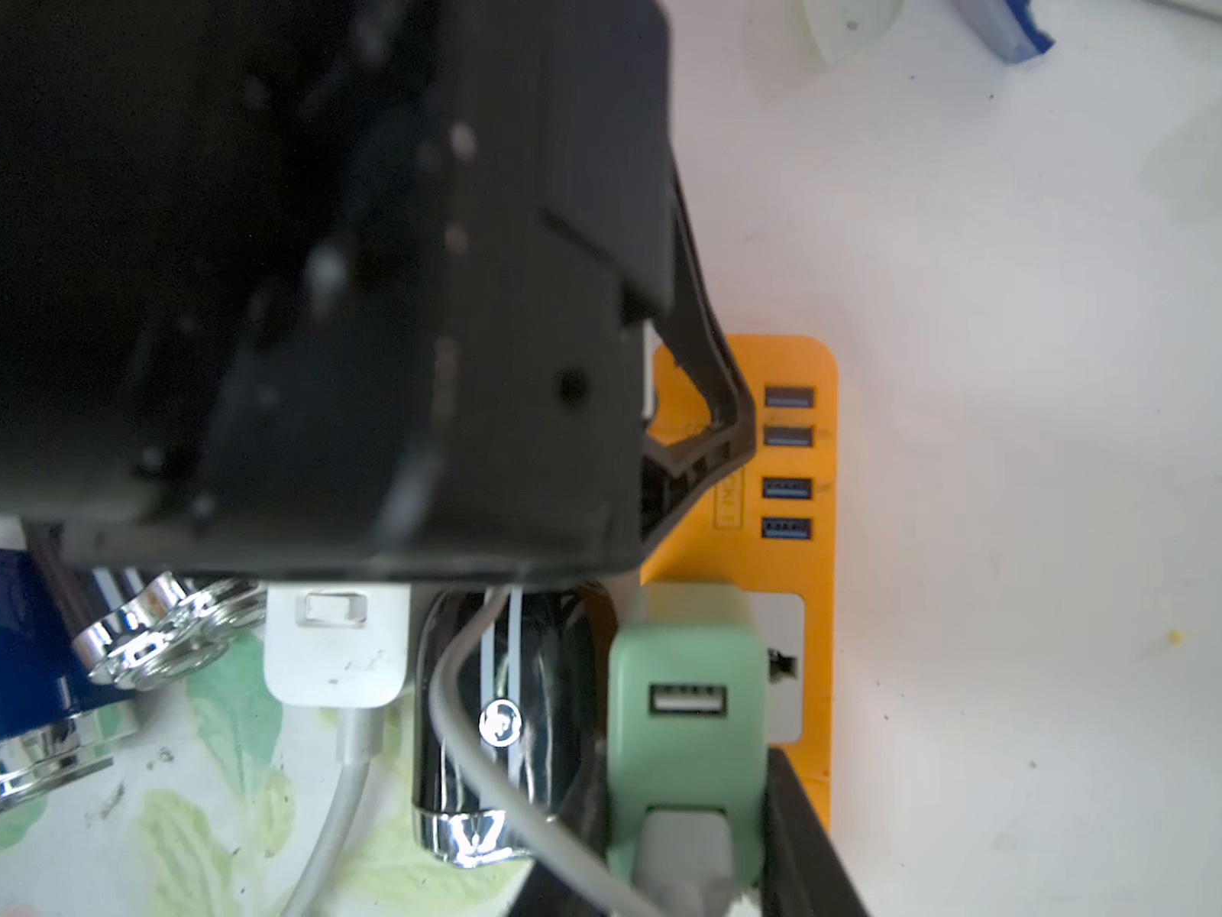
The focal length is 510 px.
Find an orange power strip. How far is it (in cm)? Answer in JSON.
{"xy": [782, 568], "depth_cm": 13.0}
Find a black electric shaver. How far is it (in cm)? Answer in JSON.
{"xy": [503, 713], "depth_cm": 13.5}
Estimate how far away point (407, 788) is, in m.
0.161
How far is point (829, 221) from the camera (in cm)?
16.6
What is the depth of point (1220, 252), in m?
0.161
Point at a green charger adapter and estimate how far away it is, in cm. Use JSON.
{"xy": [686, 659], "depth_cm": 8.2}
